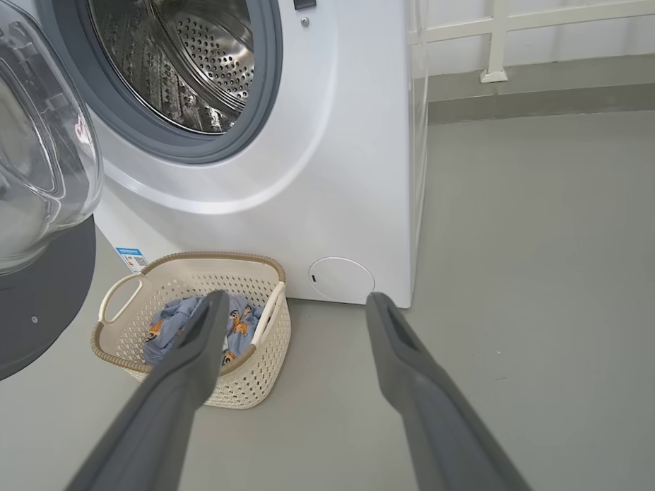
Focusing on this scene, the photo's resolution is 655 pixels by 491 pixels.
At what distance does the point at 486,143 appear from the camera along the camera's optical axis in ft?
3.138

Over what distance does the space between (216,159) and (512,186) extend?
631 mm

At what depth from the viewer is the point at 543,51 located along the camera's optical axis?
3.620 feet

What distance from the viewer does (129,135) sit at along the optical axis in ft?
1.603

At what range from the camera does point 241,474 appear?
0.442 m

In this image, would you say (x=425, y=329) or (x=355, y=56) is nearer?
(x=355, y=56)

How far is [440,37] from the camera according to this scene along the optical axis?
104.0 centimetres

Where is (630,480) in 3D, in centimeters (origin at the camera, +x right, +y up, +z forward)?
(31.2, -24.3, 38.5)

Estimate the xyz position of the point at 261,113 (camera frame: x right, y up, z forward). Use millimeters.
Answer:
(-79, 161, 422)

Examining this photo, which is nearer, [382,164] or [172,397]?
[172,397]

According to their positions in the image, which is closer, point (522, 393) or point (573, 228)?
point (522, 393)

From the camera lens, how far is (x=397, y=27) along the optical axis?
32.1 centimetres

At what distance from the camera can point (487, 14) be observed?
1.007 metres

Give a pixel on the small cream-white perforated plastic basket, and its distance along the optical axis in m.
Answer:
(252,372), 0.450 m

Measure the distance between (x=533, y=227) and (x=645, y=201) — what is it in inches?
8.23

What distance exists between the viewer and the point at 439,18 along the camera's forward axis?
40.78 inches

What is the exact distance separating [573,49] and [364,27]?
1089 mm

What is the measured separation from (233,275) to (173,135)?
0.248 meters
